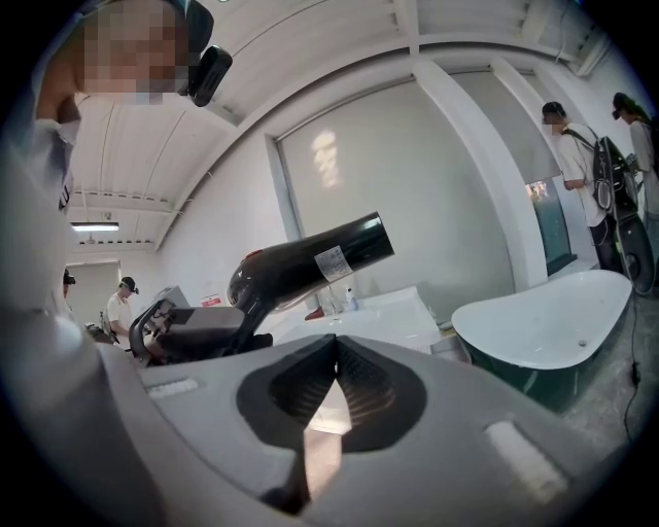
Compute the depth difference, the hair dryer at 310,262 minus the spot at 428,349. Around -31.8 cm
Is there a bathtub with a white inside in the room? Yes, there is a bathtub with a white inside on the right.
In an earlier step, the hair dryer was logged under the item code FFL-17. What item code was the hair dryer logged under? The hair dryer was logged under the item code FFL-17.
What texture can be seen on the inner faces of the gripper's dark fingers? The inner faces of the dark fingers have a ribbed texture.
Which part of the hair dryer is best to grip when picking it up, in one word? Handle
